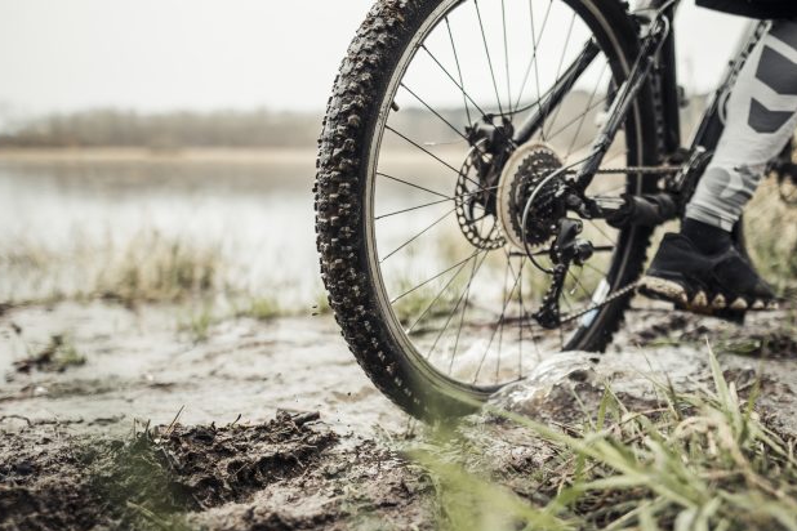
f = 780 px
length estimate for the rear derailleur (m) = 0.19
